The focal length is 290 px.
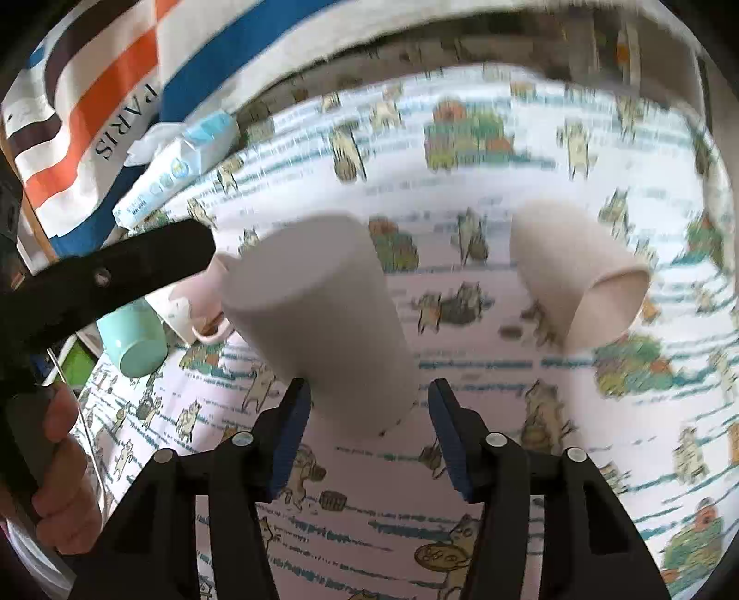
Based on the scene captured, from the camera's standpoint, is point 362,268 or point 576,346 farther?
point 576,346

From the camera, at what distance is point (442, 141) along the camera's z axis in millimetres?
194

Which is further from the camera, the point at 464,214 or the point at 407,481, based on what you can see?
the point at 464,214

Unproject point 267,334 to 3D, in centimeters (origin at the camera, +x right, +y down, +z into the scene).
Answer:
(-3.9, 0.9, 10.4)

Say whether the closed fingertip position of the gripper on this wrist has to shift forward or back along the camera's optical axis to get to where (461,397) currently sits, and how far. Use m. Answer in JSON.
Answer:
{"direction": "forward", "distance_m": 0.035}

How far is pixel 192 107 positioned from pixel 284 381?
37.3cm

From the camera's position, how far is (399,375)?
0.481ft

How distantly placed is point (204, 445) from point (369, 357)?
0.18 meters

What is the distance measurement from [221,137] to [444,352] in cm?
34.1

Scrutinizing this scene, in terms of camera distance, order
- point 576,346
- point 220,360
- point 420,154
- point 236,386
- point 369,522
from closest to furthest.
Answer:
1. point 369,522
2. point 576,346
3. point 420,154
4. point 236,386
5. point 220,360

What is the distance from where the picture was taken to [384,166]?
21.8cm

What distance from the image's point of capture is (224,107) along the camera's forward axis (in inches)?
10.50

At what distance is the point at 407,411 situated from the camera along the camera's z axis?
0.17 meters

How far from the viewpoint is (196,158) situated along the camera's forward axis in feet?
0.77

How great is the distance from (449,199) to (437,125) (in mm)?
66

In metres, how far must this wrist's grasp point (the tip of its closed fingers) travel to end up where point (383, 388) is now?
0.01

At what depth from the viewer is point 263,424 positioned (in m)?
0.09

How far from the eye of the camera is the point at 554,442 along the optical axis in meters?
0.12

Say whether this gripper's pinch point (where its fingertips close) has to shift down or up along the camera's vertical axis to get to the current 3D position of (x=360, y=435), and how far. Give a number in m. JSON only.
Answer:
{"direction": "down", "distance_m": 0.041}

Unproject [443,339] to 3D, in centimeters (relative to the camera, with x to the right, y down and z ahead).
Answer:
(5.3, 2.0, 20.0)

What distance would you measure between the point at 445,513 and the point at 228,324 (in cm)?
26.9

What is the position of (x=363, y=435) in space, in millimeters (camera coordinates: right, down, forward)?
(-4, 77, 166)

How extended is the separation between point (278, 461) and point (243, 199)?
0.27 metres

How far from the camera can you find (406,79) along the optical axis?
23.3 centimetres

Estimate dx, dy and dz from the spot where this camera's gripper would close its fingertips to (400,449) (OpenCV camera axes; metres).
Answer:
(0.017, 0.045, 0.023)

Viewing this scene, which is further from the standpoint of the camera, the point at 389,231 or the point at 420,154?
the point at 389,231

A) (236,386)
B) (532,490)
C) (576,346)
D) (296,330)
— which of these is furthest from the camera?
(236,386)
